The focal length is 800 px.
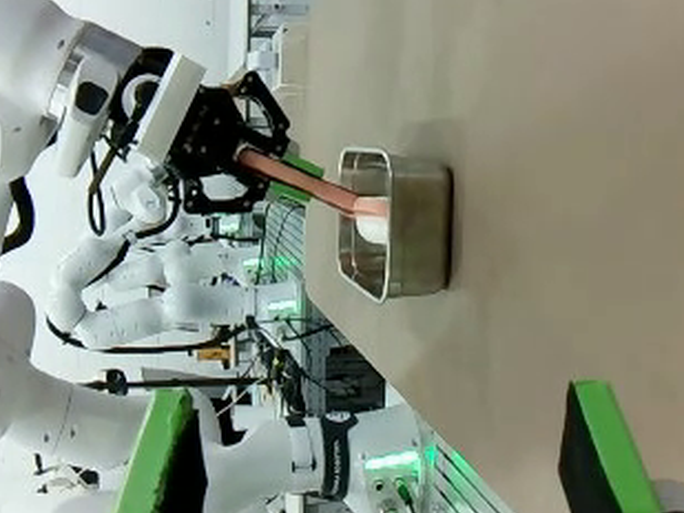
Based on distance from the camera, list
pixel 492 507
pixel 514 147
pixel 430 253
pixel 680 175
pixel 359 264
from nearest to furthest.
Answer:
1. pixel 680 175
2. pixel 514 147
3. pixel 430 253
4. pixel 359 264
5. pixel 492 507

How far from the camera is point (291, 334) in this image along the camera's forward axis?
91.23 inches

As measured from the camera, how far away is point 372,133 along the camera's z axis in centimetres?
88.6

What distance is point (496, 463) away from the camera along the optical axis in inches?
22.25

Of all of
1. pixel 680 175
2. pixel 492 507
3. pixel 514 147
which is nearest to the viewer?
pixel 680 175

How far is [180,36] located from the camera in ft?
13.829

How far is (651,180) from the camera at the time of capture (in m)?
0.376

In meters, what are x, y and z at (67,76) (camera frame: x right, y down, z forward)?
(-0.217, -0.139, 0.599)

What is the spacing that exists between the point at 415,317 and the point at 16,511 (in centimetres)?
382.0

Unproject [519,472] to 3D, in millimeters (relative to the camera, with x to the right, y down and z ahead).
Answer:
(119, 148, 528)

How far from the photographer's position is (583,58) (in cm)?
43.8

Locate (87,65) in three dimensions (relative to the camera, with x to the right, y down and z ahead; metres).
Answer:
(-0.198, -0.145, 0.591)

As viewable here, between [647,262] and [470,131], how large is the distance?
0.256m

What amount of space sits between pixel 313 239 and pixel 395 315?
0.443 m

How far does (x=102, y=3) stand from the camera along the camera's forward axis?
4115 millimetres

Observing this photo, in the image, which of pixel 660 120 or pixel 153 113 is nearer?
pixel 660 120

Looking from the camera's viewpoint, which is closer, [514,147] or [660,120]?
[660,120]

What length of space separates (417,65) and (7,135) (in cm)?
37.1

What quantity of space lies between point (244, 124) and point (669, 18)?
39.1 cm

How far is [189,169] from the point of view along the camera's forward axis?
64.7 cm

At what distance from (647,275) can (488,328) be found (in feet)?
0.676

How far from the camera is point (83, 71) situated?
23.20 inches

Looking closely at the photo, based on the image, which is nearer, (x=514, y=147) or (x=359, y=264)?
(x=514, y=147)
